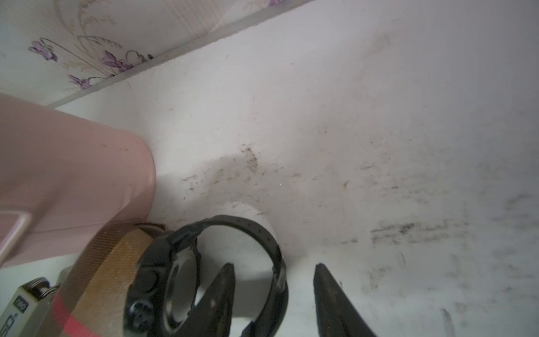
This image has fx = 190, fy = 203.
depth at the chunky black digital watch at (x=163, y=277): 0.09 m.
the chunky black digital watch at (x=163, y=277) lateral position vs fingertips: Left by 0.05 m.
